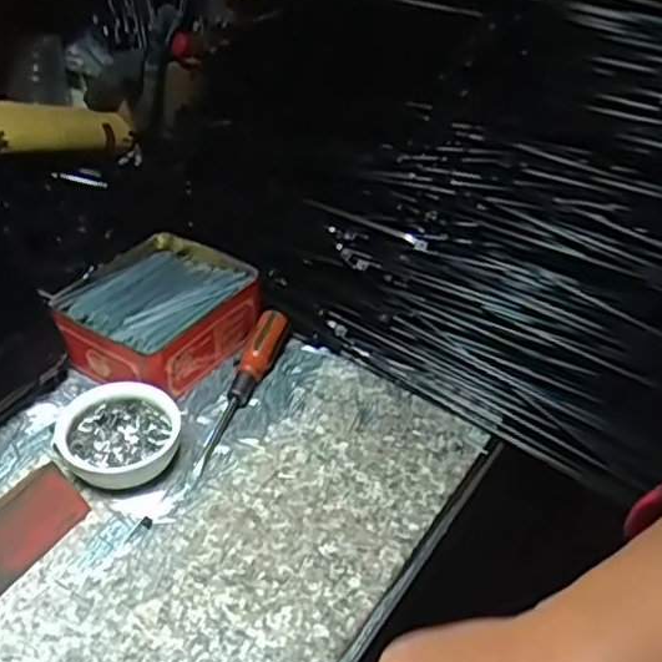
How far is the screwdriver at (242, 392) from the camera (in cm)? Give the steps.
Edges: (278, 310), (196, 480)
Actual size across the line of sight ≈ 12.1 cm
Size in the image = √((278 − 196)² + (480 − 310)²) = 189 px
Focal length ≈ 760 px
Distance = focal length × actual size ÷ size in the image = 760 × 12.1 ÷ 189 = 48.7 cm
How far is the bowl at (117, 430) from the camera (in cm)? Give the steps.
Edges: (52, 436), (180, 436)
Actual size across the line of sight ≈ 7.7 cm
Size in the image = 180 − 52 = 128 px
Distance = focal length × actual size ÷ size in the image = 760 × 7.7 ÷ 128 = 45.7 cm
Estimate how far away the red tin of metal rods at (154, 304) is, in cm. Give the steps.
Edges: (53, 315), (259, 315)
Actual size across the line of sight ≈ 14.4 cm
Size in the image = 259 − 53 = 206 px
Distance = focal length × actual size ÷ size in the image = 760 × 14.4 ÷ 206 = 53.1 cm
